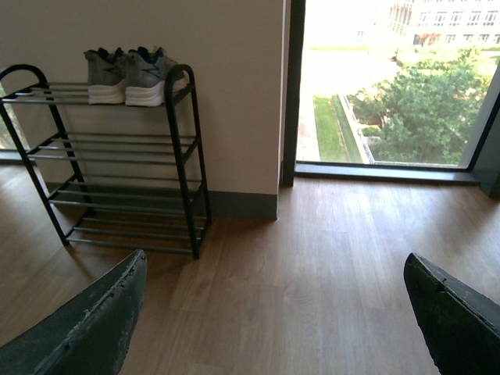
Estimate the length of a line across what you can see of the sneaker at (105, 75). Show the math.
Actual size ≈ 13.5 cm
Edge pixels: (105, 49), (105, 103)
Apparent size = 103 - 49 = 54 px
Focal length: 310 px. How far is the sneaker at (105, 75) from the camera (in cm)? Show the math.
Distance = focal length · actual size / apparent size = 310 · 13.5 / 54 = 77.5 cm
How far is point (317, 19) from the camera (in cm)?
110.2
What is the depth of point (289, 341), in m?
0.780
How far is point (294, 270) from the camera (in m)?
0.970
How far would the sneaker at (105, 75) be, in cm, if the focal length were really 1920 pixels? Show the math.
Distance = focal length · actual size / apparent size = 1920 · 13.5 / 54 = 480.0 cm
